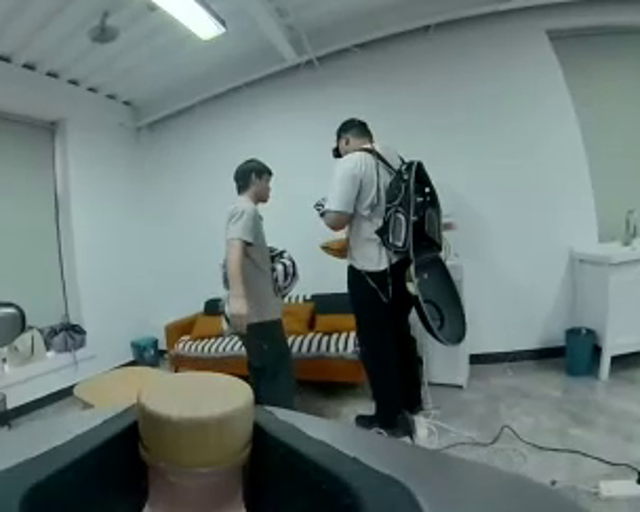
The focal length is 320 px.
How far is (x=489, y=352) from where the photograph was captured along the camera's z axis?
103.06 inches

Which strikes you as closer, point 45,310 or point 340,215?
point 340,215

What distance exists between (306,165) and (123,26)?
1.927 m

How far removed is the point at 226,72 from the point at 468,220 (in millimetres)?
2519

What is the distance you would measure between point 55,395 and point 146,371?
49.19 inches

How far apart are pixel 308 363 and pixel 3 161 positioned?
3077 mm

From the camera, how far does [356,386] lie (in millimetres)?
2458

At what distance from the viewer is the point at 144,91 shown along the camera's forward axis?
284.8 cm

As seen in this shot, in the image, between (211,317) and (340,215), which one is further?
(211,317)

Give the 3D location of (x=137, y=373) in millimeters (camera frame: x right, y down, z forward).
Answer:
(-1029, 722, 1607)

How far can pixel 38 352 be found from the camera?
186.0 centimetres

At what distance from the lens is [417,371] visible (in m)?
1.984

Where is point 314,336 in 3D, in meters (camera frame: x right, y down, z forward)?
(-0.025, 0.631, 2.572)

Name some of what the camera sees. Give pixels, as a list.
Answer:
- tan cap (196,428)

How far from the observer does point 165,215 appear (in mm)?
3187

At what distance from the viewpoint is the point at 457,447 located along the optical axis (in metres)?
1.629

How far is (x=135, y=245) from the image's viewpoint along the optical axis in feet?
9.910

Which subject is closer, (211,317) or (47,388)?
(47,388)
